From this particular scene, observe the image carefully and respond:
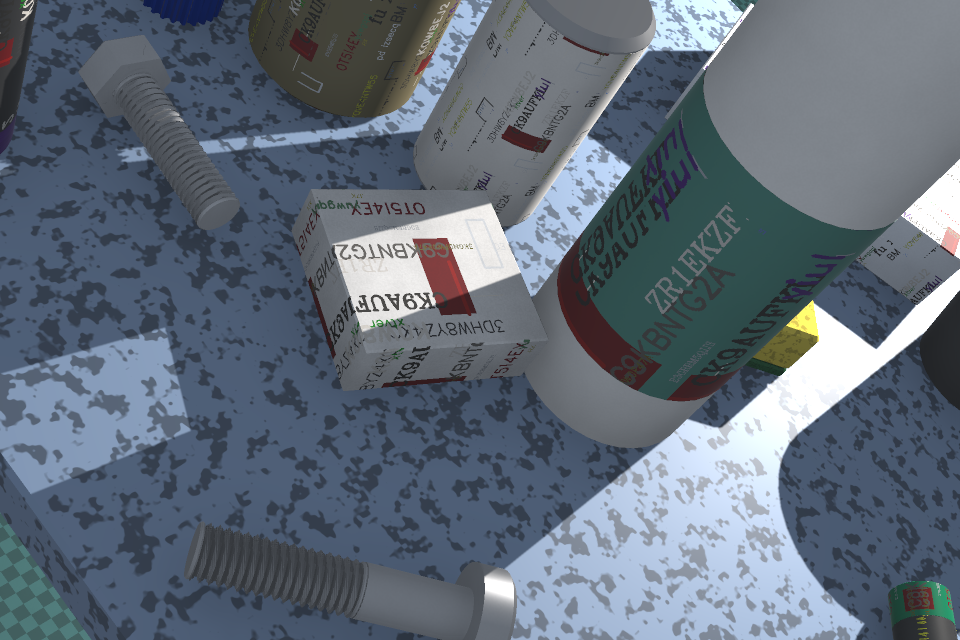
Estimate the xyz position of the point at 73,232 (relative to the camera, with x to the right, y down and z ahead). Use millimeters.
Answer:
(-159, -34, 471)

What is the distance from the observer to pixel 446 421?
49.3 cm

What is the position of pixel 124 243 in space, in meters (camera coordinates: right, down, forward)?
(-0.141, -0.030, 0.478)

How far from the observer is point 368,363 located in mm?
467

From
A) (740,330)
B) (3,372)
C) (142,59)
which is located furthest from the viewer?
(142,59)

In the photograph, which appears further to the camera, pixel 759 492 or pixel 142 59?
pixel 759 492

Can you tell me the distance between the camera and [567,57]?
48.4cm

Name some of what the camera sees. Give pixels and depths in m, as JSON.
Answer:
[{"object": "box", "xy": [415, 287], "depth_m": 0.488}]

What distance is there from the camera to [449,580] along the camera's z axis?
45.1 centimetres

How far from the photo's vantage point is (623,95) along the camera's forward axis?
67.7 centimetres

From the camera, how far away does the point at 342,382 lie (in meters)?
0.48

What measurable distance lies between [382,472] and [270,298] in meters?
0.09

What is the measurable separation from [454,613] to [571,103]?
0.712 ft

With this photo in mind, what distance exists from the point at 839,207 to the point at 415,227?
181 millimetres

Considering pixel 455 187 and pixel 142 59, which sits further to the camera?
pixel 455 187

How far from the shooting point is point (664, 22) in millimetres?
739

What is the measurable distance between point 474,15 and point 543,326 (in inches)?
8.99

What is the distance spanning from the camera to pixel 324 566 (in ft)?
1.32
